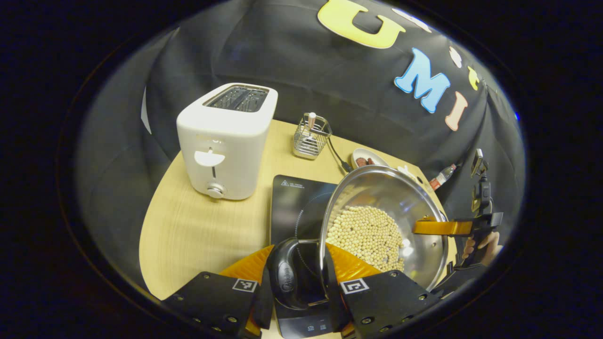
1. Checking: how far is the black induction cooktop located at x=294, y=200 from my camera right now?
10 inches
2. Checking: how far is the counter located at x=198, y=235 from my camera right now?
7 inches
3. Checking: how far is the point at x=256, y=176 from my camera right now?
9 inches
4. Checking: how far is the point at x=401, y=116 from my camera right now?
22 inches
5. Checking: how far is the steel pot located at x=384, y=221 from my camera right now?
9 inches
